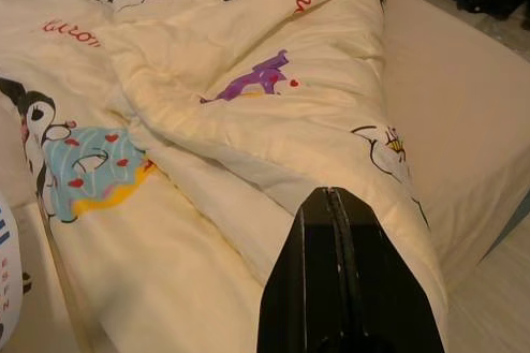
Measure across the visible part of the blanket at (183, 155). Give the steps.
Actual size: about 37.4 cm
Edges: (41, 205), (380, 86)
Size in pixels = sqrt((380 - 41)^2 + (205 - 86)^2) = 359 px
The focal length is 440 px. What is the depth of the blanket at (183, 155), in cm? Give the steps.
Distance = focal length * actual size / size in pixels = 440 * 37.4 / 359 = 45.8 cm
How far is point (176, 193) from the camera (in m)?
0.42
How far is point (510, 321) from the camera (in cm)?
79.6
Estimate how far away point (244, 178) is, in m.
0.40
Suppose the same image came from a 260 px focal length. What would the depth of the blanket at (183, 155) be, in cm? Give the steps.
Distance = focal length * actual size / size in pixels = 260 * 37.4 / 359 = 27.1 cm
